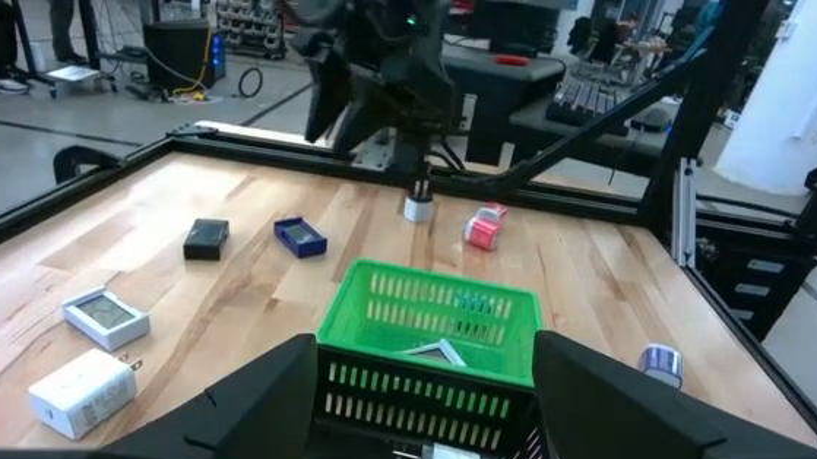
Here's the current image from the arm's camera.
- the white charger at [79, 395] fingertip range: 10.1 in
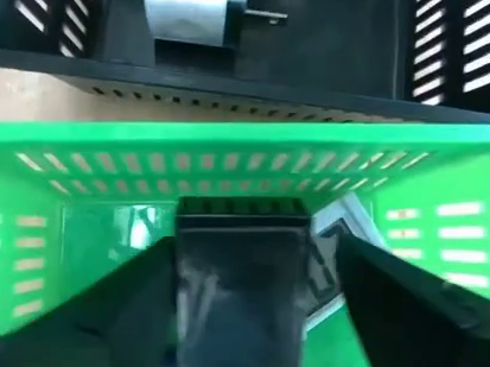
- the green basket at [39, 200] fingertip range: 3.0 in
